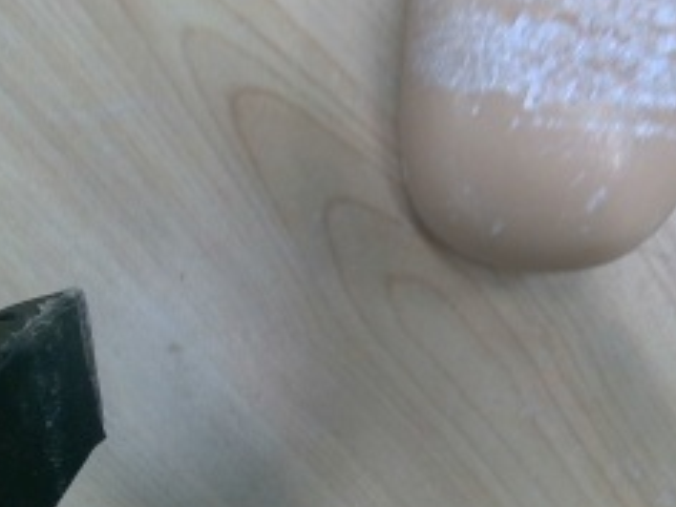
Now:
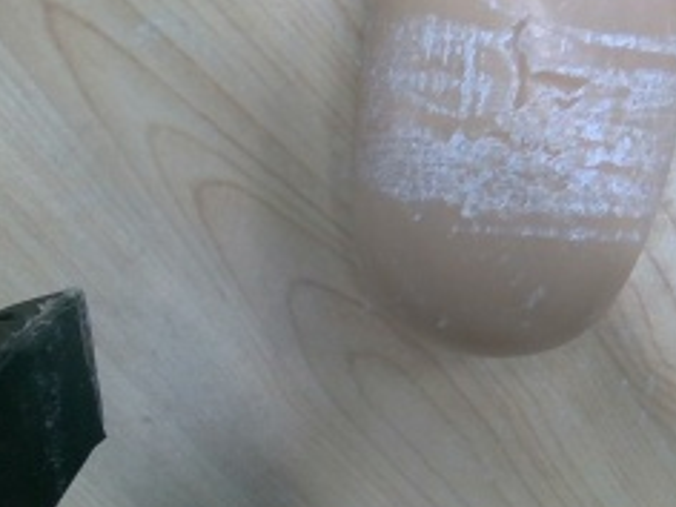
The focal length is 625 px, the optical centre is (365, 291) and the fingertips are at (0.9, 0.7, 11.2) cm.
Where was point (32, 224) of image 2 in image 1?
[57, 135]
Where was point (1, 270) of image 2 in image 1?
[23, 184]
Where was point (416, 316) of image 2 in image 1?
[469, 221]
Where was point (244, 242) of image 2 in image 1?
[281, 155]
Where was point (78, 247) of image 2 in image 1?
[105, 161]
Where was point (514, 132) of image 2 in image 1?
[583, 15]
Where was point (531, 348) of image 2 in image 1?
[587, 257]
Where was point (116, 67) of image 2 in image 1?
out of view
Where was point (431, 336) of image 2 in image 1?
[476, 254]
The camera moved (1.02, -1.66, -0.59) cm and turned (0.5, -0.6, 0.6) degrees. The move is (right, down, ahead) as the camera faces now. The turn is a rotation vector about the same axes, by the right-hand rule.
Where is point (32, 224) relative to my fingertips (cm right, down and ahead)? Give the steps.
In image 1: (57, 135)
Lens distortion: small
With the camera's turn undone = (57, 135) rotated by (-0.5, 0.6, -0.6) degrees = (64, 145)
Shift in y = 145 - 224 = -79 px
Pixels from centre = 145 - 291 = -146 px
Depth = (focal length * move down - pixels from centre * move ahead) / shift = (625 * (-1.66) - (-146) * (-0.59)) / (-79) = (-1037.5 - 86.14) / (-79) = -1123.64 / (-79) = 14.2 cm
Right of the camera = (x - centre x) * depth / focal length = (32 - 365) * 14.2 / 625 = -7.6 cm
Down from the camera = (y - centre y) * depth / focal length = (224 - 291) * 14.2 / 625 = -1.5 cm
From the fingertips = (right, down, depth) - fingertips = (-7.6, -1.5, 14.2) - (0.9, 0.7, 11.2) = (-8.5, -2.2, 3.0) cm
Would closing now pinch that exact spot? no
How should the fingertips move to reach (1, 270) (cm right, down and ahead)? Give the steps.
In image 1: (23, 184)
Lens distortion: small
With the camera's turn undone = (23, 184) rotated by (-0.5, 0.6, -0.6) degrees = (31, 194)
Shift in y = 194 - 270 = -76 px
Pixels from centre = 194 - 291 = -97 px
Depth = (focal length * move down - pixels from centre * move ahead) / shift = (625 * (-1.66) - (-97) * (-0.59)) / (-76) = (-1037.5 - 57.23) / (-76) = -1094.73 / (-76) = 14.4 cm
Right of the camera = (x - centre x) * depth / focal length = (1 - 365) * 14.4 / 625 = -8.4 cm
Down from the camera = (y - centre y) * depth / focal length = (270 - 291) * 14.4 / 625 = -0.5 cm
From the fingertips = (right, down, depth) - fingertips = (-8.4, -0.5, 14.4) - (0.9, 0.7, 11.2) = (-9.3, -1.2, 3.2) cm
Would closing now pinch that exact spot? no
